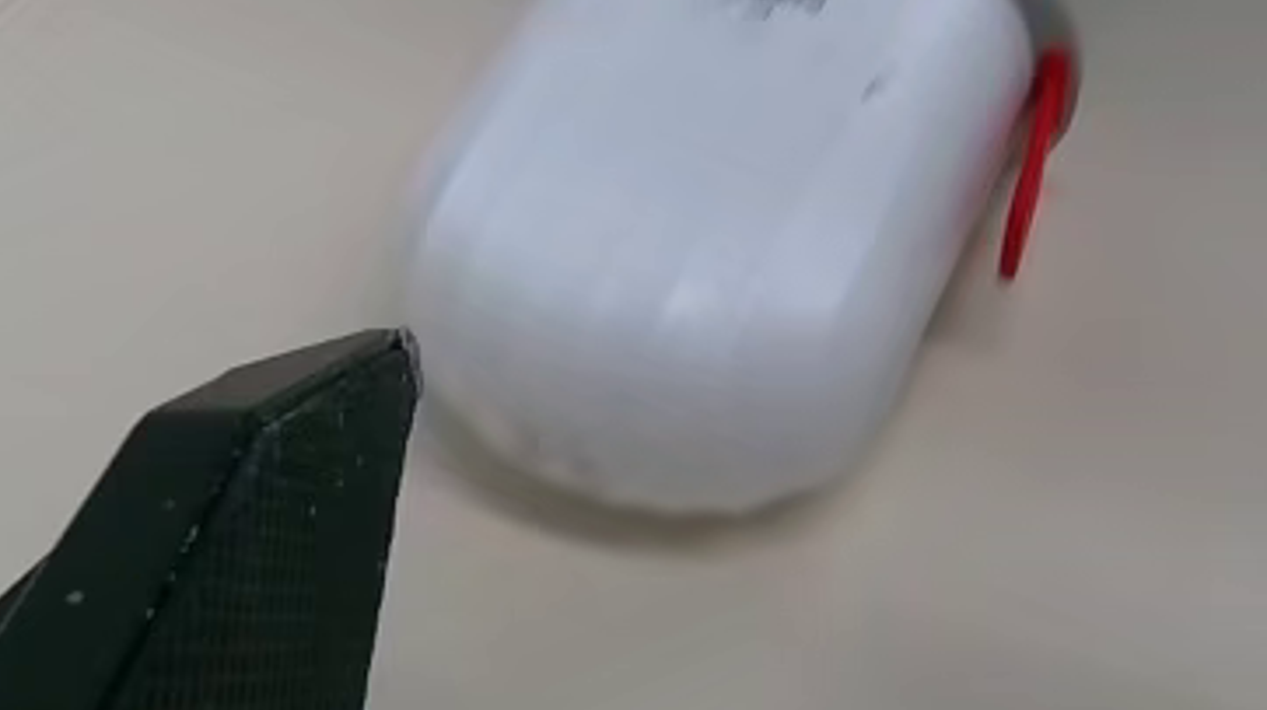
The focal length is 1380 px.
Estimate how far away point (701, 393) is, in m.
0.152
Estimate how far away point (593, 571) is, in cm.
17.0
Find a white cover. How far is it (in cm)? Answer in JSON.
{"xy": [708, 201], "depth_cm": 15.7}
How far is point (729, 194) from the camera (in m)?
0.158
